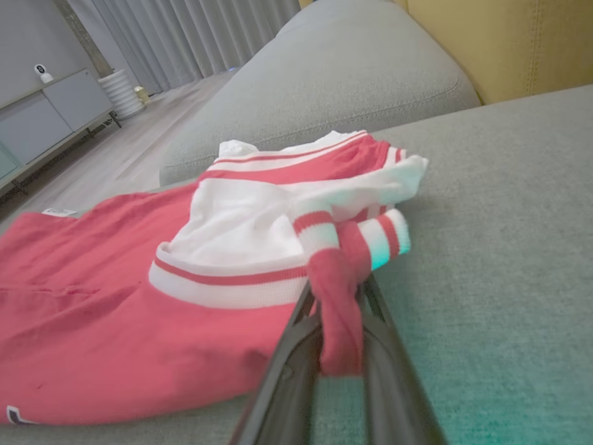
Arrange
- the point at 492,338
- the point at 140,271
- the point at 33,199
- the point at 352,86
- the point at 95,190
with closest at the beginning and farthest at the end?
the point at 492,338
the point at 140,271
the point at 352,86
the point at 95,190
the point at 33,199

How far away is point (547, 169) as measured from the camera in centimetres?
16.3

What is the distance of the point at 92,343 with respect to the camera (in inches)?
6.45

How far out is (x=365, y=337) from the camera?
7.0cm

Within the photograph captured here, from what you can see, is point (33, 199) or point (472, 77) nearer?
point (472, 77)

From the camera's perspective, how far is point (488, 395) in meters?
0.09

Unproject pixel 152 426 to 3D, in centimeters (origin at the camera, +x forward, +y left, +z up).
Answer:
(13.1, 6.0, -8.5)

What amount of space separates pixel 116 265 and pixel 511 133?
0.951 feet

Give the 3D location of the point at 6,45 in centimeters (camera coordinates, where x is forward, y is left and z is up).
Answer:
(252.1, 207.3, 126.9)

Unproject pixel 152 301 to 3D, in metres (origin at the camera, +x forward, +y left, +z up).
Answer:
(0.151, 0.066, -0.036)

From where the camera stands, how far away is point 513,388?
0.09 m

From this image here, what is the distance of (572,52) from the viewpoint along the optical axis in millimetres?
321

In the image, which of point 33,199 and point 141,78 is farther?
point 141,78

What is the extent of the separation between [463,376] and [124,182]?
6.268 ft

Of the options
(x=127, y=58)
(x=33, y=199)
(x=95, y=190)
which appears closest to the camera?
(x=95, y=190)

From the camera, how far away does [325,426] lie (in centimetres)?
10.4

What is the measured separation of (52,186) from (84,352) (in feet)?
8.24

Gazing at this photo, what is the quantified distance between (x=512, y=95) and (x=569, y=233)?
1.185 ft

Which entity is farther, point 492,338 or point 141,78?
point 141,78

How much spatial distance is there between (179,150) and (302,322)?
56.1 cm

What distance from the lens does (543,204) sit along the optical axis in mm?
144

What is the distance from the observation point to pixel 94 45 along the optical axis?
124.99 inches

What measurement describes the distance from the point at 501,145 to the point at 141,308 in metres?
0.23
